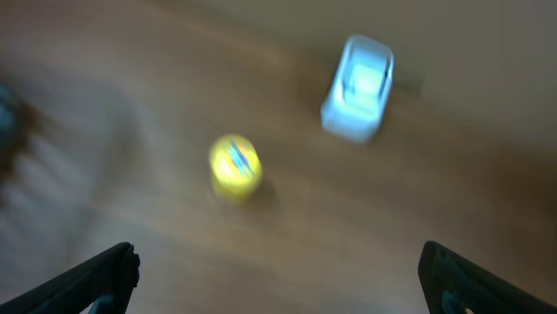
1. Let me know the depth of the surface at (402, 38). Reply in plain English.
Looking through the camera, the surface at (402, 38) is about 47.1 centimetres away.
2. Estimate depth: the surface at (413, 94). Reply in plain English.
The camera sees the surface at (413, 94) at a depth of 56.6 centimetres.
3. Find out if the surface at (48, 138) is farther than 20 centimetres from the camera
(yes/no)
Yes
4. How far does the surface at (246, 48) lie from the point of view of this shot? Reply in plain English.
The surface at (246, 48) lies at roughly 55.5 centimetres from the camera.
